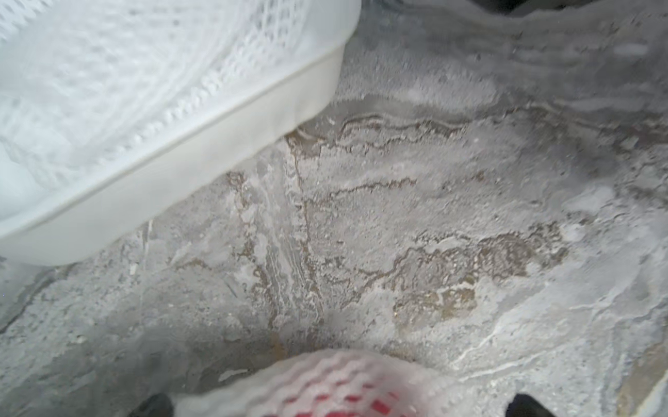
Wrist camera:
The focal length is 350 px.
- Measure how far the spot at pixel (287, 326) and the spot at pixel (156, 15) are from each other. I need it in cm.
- roughly 16 centimeters
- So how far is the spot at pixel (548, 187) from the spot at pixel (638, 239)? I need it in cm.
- roughly 6 centimeters
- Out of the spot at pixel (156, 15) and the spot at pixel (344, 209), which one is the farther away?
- the spot at pixel (344, 209)
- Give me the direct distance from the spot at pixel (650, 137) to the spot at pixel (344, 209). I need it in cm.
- roughly 23 centimeters
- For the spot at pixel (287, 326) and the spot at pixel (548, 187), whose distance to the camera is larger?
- the spot at pixel (548, 187)
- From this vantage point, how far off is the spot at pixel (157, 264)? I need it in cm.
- roughly 19 centimeters
